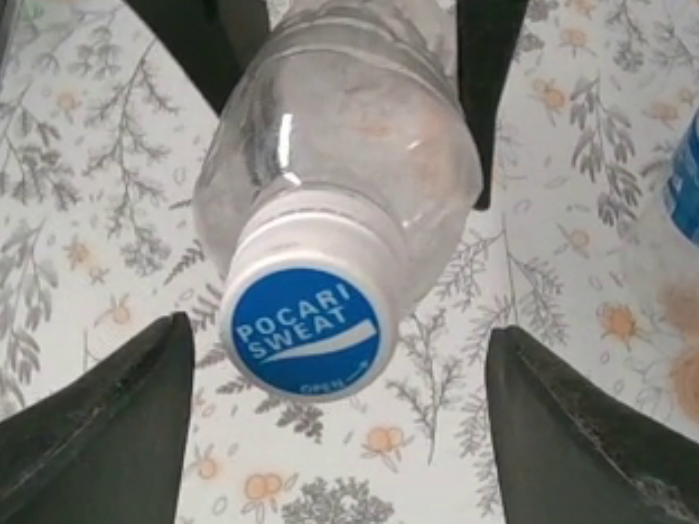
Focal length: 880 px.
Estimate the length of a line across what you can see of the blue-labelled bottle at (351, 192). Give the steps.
Real size ≈ 5.7 cm
Edges: (222, 117), (452, 251)
Size in pixels = √((452 − 222)² + (251 − 117)²) = 266 px
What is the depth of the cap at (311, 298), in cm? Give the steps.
Real size ≈ 3.5 cm
Edges: (300, 396), (324, 189)
Size in pixels = √((324 − 300)² + (396 − 189)²) = 208 px
Depth = focal length × real size ÷ size in pixels = 880 × 3.5 ÷ 208 = 14.8 cm
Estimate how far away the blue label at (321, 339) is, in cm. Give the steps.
Real size ≈ 2.4 cm
Edges: (239, 298), (369, 364)
Size in pixels = √((369 − 239)² + (364 − 298)²) = 146 px
Depth = focal length × real size ÷ size in pixels = 880 × 2.4 ÷ 146 = 14.5 cm
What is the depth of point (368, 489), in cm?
39.9
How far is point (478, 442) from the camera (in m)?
0.410
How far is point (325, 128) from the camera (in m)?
0.173
